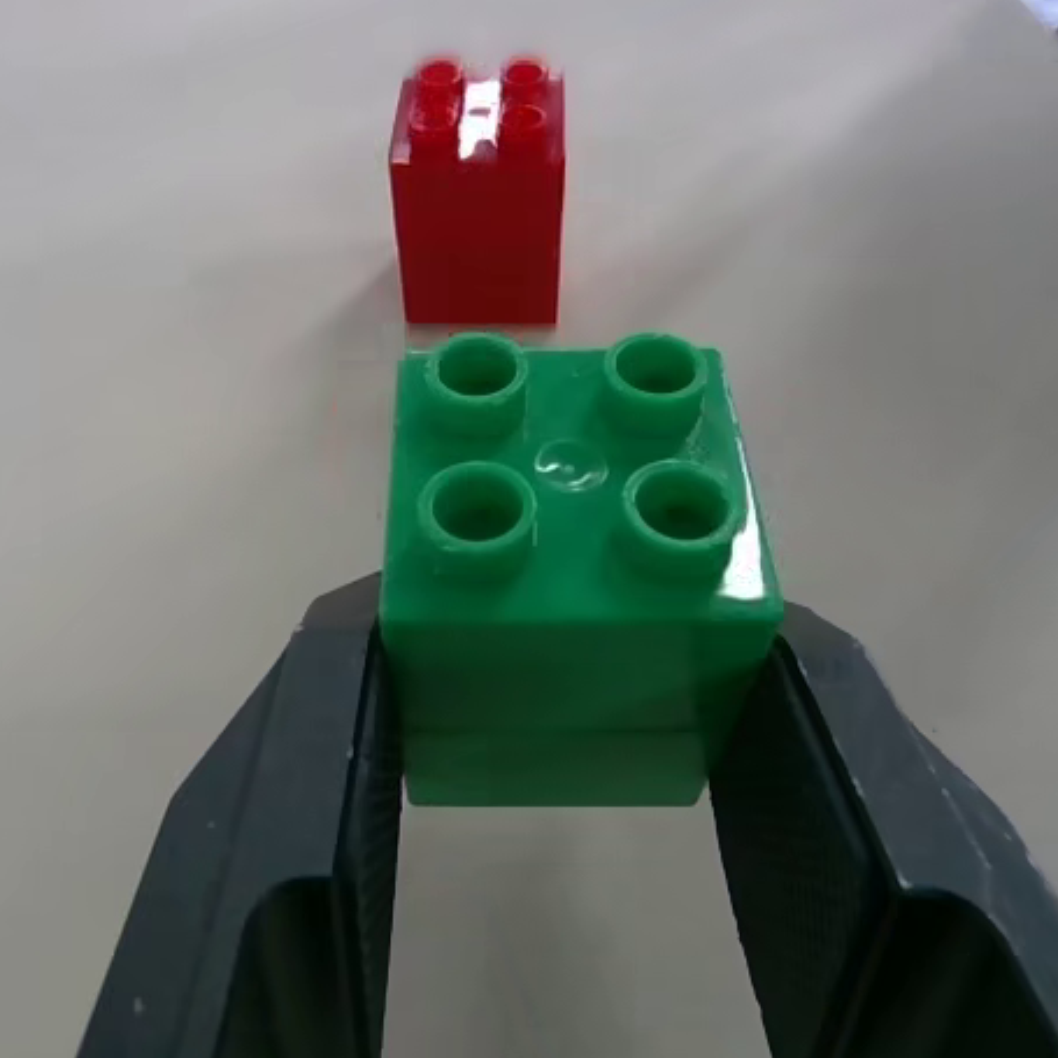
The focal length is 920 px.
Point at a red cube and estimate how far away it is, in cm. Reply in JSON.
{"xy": [477, 140], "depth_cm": 17.1}
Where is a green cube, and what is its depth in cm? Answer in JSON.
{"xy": [582, 610], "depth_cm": 7.1}
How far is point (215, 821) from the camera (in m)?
0.061
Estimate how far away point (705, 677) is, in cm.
7.6
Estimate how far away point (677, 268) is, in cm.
19.7
